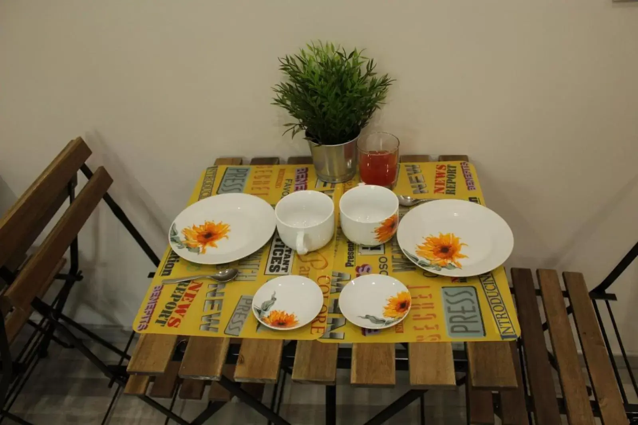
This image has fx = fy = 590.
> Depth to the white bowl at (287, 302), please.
~88.1 centimeters
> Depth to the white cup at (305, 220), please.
~100.0 centimeters
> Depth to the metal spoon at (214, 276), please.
~92.8 centimeters
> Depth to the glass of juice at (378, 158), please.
~101.3 centimeters
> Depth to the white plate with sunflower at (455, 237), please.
~95.4 centimeters
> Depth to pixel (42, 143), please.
~123.0 centimeters
